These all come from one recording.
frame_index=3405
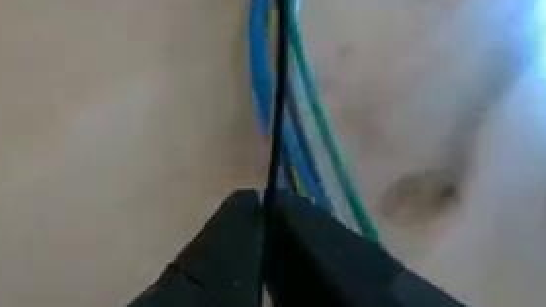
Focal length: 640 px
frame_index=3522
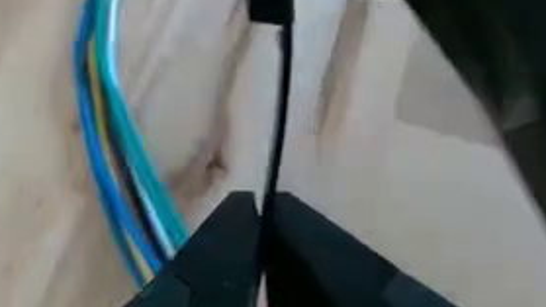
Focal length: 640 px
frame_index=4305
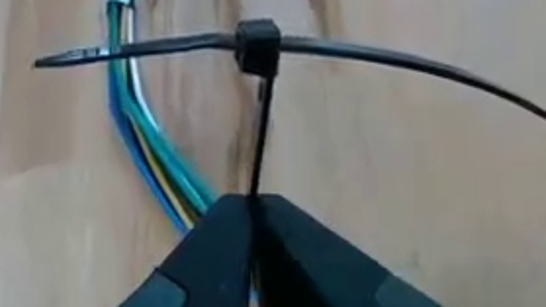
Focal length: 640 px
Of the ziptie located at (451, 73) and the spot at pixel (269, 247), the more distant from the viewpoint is the ziptie located at (451, 73).
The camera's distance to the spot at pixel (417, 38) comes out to 0.201 m.
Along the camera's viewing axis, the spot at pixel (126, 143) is 0.240 m out.
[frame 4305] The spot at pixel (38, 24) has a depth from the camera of 0.292 m.
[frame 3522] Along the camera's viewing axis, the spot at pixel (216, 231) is 0.088 m out.
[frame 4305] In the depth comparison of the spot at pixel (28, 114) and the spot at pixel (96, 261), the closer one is the spot at pixel (96, 261).
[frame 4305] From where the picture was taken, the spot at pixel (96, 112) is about 0.254 m away.
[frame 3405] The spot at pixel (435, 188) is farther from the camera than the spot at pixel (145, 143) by 0.029 m.
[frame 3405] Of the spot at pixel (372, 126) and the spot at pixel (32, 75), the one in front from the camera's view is the spot at pixel (32, 75).
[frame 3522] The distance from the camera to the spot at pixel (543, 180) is 0.097 m.
